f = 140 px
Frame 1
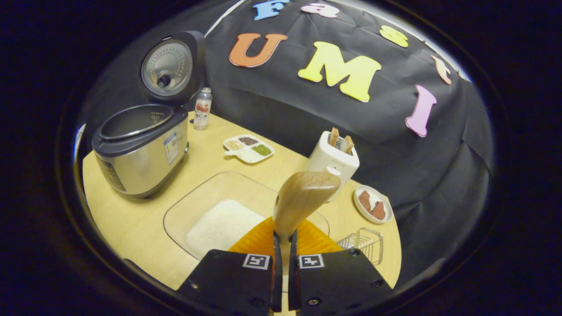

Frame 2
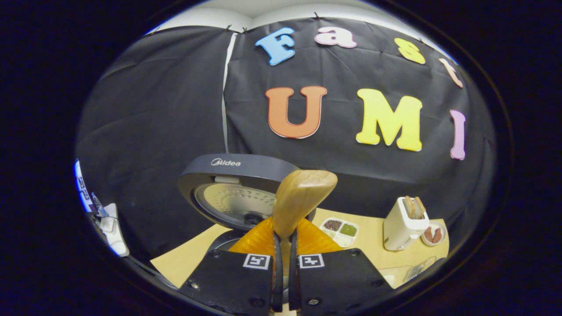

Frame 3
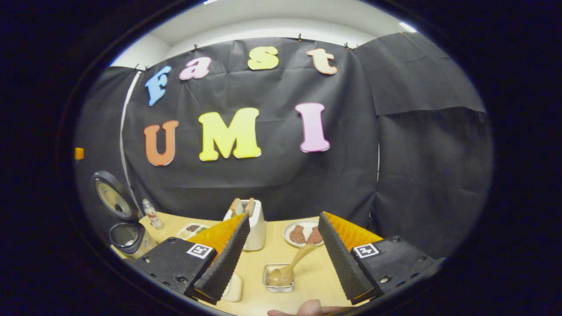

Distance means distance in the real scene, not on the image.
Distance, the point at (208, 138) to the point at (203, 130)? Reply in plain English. Straight-line distance, the point at (208, 138) to the point at (203, 130): 64 millimeters.
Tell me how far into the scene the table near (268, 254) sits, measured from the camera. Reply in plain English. The camera is separated from the table near (268, 254) by 409 millimeters.
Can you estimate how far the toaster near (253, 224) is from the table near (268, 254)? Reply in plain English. Between the table near (268, 254) and the toaster near (253, 224), the distance is 161 millimeters.
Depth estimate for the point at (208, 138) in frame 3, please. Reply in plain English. In camera coordinates, the point at (208, 138) in frame 3 has a depth of 704 millimeters.
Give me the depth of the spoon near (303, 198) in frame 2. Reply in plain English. The z-distance from the camera to the spoon near (303, 198) in frame 2 is 82 millimeters.
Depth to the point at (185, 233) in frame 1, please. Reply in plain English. Along the camera's viewing axis, the point at (185, 233) in frame 1 is 179 millimeters out.
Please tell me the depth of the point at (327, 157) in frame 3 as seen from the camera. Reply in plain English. The depth of the point at (327, 157) in frame 3 is 767 millimeters.
